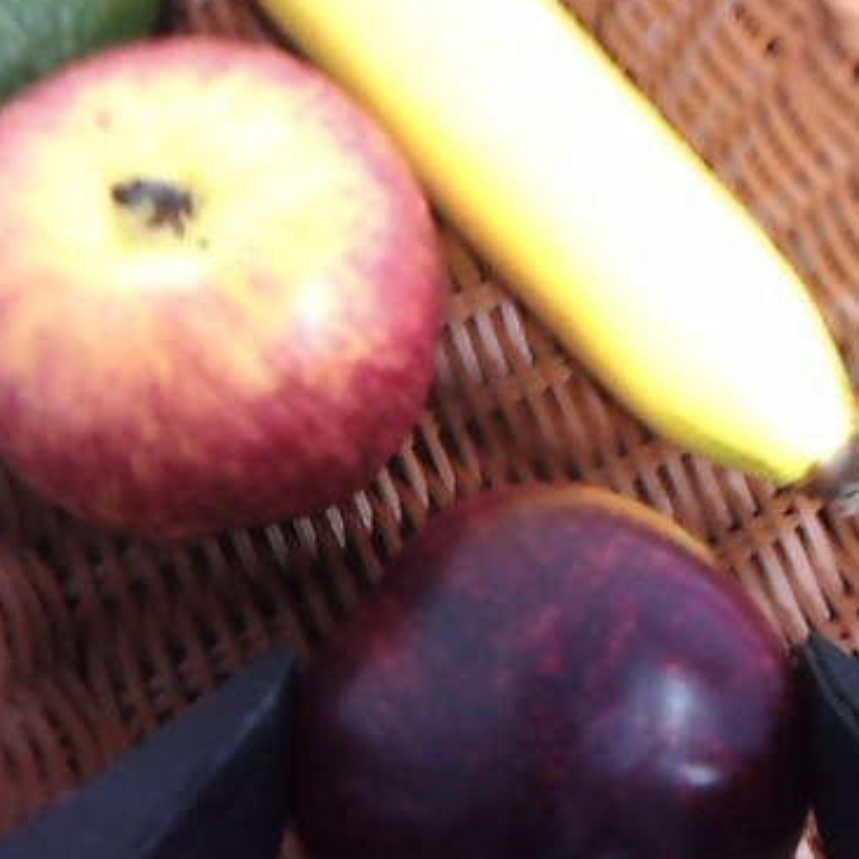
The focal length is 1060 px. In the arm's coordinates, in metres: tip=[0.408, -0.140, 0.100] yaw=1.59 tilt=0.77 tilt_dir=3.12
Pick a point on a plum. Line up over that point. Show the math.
Plum: at (548, 735)
Going straight down, the gripper lands at: (561, 673)
Offset right in the image ~ -0.002 m
Offset up in the image ~ -0.009 m
Image right, in the arm's axes = (cos(yaw), sin(yaw)) = (cos(1.59), sin(1.59)) = (-0.019, 1.000)
Image up, in the arm's axes = (-sin(yaw), cos(yaw)) = (-1.000, -0.019)
Move = offset right * image right + offset up * image up = -0.002 * (-0.019, 1.000) + (-0.009) * (-1.000, -0.019) = (0.009, -0.002) m
Target = tip + move = (0.408, -0.140) + (0.009, -0.002) = (0.417, -0.142) m
Length of the move = sqrt(0.009**2 + (-0.002)**2) = 0.009 m
Already lined up (within 0.02 m)? 0.009 < 0.02, so yes
